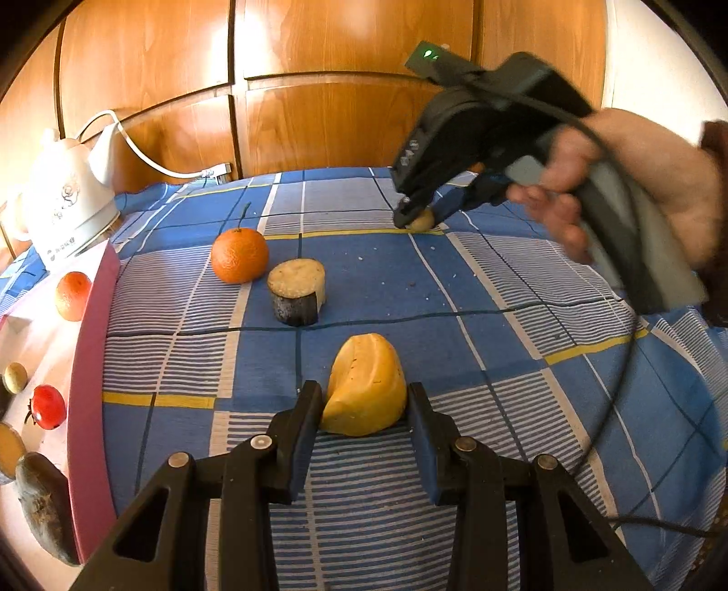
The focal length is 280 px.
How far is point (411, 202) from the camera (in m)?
0.193
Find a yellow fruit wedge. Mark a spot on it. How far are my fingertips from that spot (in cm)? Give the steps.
Where the fingertips would meet: at (361, 390), depth ~ 13.1 cm
Yellow fruit wedge: at (366, 386), depth ~ 10.0 cm
Forward = object depth - fingertip depth = 10.0 - 13.1 = -3.1 cm
Right of the fingertips ~ 0.2 cm
Down from the fingertips ~ -1.0 cm
Distance = sqrt(forward**2 + right**2 + down**2) = sqrt((-3.1)**2 + 0.2**2 + (-1.0)**2) = 3.3 cm
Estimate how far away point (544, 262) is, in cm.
22.7
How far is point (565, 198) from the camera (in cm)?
9.6
